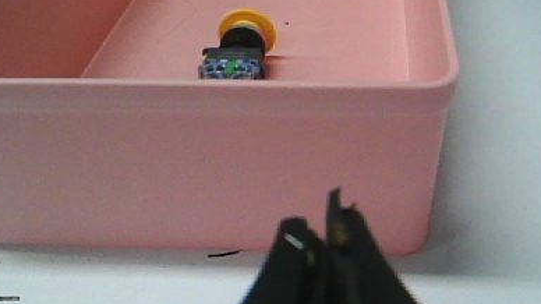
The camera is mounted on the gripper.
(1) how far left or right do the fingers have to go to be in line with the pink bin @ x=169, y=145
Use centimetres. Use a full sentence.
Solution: Taken left-right from the claw, the pink bin @ x=169, y=145 is located 6.2 cm to the left.
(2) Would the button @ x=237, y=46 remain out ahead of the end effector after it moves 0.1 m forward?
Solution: Yes
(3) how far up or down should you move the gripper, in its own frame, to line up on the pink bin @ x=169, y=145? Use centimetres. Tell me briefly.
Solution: It's 5.3 cm down in the gripper's frame.
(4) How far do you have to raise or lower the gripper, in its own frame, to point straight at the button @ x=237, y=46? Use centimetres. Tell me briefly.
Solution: The gripper should go 5.9 cm down.
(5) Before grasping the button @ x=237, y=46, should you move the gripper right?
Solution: No
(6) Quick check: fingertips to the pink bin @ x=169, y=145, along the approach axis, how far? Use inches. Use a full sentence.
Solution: Along the tool axis, the pink bin @ x=169, y=145 sits beyond the tool tip by 6.1 in.
